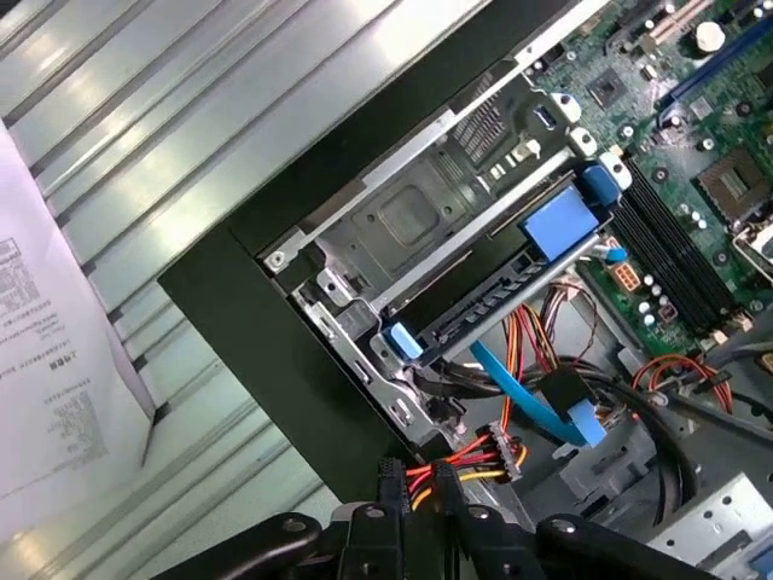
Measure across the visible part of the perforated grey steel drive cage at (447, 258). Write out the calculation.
True size: about 13.7 cm
Edges: (337, 352), (593, 136)
Apparent size = sqrt((593 - 337)^2 + (352 - 136)^2) = 335 px
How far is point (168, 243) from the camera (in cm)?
35.6
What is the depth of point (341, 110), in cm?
34.9
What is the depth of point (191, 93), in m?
0.348
